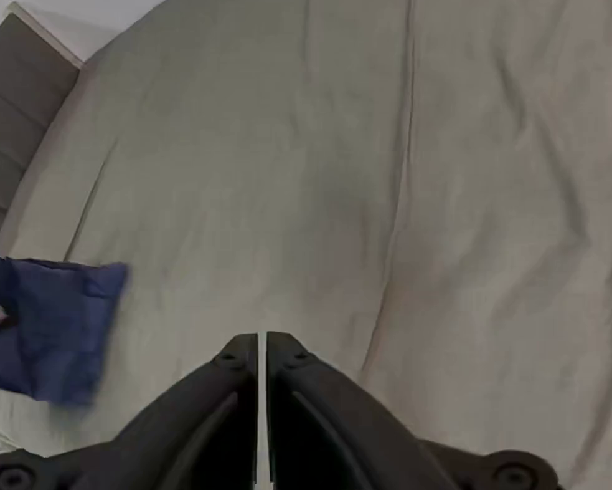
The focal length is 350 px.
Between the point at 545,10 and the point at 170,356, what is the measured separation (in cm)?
52.2

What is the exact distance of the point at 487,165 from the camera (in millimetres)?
252

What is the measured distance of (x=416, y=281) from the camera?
0.812ft

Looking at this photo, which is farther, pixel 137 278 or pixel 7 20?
pixel 7 20

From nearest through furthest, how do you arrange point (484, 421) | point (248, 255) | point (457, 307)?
point (484, 421), point (457, 307), point (248, 255)

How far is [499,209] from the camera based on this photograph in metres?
0.24

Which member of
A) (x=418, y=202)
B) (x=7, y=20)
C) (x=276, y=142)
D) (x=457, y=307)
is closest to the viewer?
(x=457, y=307)

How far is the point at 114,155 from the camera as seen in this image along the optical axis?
0.53 metres

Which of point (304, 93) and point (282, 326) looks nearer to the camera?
point (282, 326)

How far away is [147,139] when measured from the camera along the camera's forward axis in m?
0.49

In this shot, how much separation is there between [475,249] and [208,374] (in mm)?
210

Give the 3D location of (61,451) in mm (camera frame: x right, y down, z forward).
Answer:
(-282, 269, 319)

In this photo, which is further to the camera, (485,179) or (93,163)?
(93,163)

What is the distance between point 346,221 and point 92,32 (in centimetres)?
122.8

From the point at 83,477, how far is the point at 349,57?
41.7 cm

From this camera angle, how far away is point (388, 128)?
306 mm

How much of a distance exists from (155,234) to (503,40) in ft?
1.44

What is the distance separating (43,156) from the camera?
29.92 inches

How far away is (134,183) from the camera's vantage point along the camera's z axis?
45.7 cm

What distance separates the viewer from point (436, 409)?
209 millimetres

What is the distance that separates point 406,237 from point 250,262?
0.452 ft

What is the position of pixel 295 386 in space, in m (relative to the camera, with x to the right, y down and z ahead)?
(-0.002, 0.035, 0.084)

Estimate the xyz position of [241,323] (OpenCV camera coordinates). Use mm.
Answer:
(-53, 68, 295)
